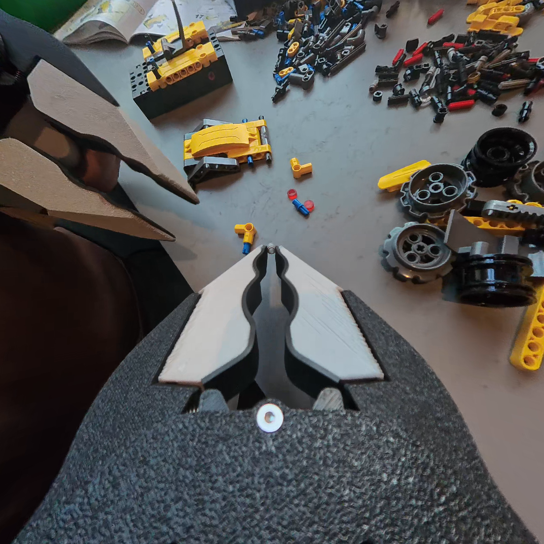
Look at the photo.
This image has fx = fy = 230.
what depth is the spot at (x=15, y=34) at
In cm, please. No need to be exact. approx. 12 cm
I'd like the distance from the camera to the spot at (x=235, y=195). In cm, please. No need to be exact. approx. 20 cm
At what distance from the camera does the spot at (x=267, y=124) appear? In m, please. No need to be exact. approx. 0.22 m
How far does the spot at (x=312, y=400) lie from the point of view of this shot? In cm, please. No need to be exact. approx. 13 cm
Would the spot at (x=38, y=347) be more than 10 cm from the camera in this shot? yes
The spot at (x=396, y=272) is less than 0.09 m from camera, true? no
